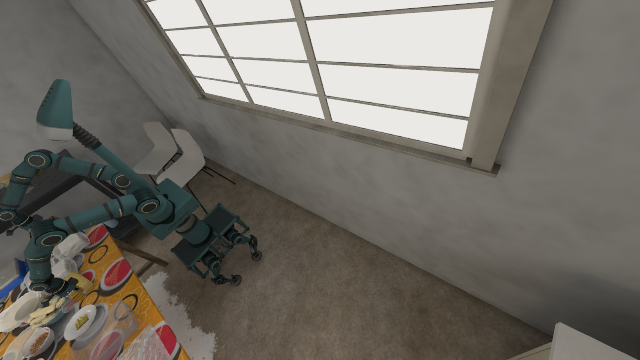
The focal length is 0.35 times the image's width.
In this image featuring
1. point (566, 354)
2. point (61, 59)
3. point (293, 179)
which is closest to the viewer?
point (566, 354)

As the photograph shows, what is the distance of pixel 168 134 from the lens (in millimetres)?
2842

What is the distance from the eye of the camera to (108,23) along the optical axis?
2054mm

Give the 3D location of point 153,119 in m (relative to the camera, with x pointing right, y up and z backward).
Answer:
(-2.126, 0.773, -3.091)

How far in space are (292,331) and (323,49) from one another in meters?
1.771

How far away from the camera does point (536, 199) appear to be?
81.5cm

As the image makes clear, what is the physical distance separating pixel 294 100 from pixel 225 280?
152.6 centimetres

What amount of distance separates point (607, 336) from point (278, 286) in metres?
1.851

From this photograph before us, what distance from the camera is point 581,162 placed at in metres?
0.656

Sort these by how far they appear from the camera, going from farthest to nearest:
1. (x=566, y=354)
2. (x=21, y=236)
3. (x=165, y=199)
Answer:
(x=21, y=236)
(x=165, y=199)
(x=566, y=354)

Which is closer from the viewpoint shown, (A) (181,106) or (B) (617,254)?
(B) (617,254)

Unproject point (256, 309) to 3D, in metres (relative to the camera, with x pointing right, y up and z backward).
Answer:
(-0.494, -1.007, -1.882)

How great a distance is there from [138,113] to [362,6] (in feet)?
10.702

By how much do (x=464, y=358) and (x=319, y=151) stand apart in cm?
145.9

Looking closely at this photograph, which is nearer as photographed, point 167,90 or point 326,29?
point 326,29

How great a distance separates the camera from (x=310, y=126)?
1235 mm

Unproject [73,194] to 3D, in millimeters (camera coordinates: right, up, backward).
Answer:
(-2776, -163, -2726)

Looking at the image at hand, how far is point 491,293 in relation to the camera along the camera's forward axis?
56.01 inches

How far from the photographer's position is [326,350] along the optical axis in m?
1.589

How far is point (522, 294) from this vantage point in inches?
49.03

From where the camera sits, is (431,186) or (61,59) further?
(61,59)

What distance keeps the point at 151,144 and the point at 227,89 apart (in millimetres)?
2266

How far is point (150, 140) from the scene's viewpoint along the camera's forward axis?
10.298ft
